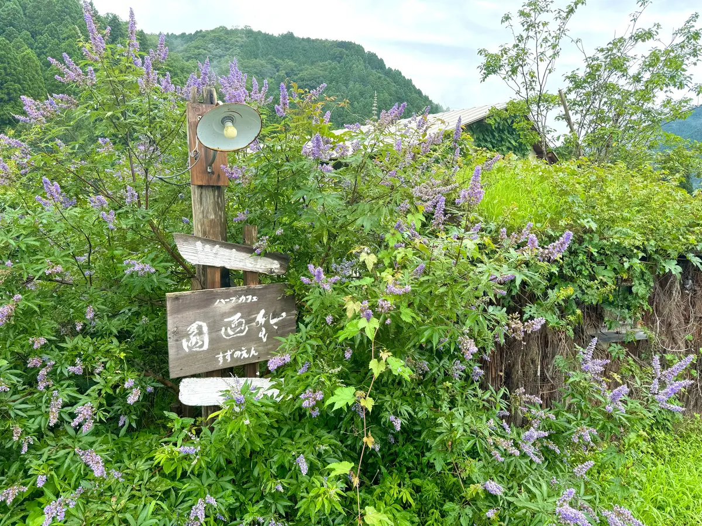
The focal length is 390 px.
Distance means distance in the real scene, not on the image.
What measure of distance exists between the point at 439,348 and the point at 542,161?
3.77 m

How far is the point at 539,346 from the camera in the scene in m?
3.12

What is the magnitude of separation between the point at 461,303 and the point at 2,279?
7.56 ft

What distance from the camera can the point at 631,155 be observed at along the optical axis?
8.74 metres

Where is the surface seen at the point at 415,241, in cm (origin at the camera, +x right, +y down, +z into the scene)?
(34, -12, 207)

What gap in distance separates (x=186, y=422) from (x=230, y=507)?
0.47m

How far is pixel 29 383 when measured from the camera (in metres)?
2.25

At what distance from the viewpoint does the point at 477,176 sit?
6.19 ft

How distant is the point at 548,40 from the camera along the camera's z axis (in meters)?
8.88

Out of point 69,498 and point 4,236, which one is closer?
point 69,498

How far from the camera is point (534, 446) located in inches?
90.7

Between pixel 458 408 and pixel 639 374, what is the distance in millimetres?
2131

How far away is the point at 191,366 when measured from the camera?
6.45 ft

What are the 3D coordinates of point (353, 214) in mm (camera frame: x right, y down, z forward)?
(14, -259, 2094)

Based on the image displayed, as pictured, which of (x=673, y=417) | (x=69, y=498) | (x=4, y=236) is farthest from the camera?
(x=673, y=417)

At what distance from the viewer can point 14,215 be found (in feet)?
7.48

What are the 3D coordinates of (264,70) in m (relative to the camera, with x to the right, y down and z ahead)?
(-8.24, -18.27, 36.97)

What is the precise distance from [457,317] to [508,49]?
9277 mm

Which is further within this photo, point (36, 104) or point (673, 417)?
point (673, 417)

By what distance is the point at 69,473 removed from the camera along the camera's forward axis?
1.89 m

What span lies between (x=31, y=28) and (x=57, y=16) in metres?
2.20

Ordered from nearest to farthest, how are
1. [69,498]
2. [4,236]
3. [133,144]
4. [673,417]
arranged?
[69,498]
[4,236]
[133,144]
[673,417]
